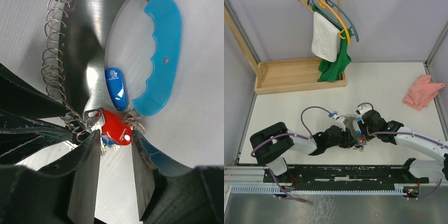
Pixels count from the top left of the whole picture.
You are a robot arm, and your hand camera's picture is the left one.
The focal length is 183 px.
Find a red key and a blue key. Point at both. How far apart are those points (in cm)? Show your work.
Red key: at (117, 129), depth ≈ 19.5 cm
Blue key: at (116, 88), depth ≈ 19.7 cm
Difference across the image ≈ 4.4 cm
Depth difference = 19.7 − 19.5 = 0.2 cm
Total distance = √(difference across the image² + depth difference²) = √(4.4² + 0.2²) = 4.4 cm
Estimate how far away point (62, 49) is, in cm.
19.3
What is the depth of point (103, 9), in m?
0.18
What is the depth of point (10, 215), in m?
0.03
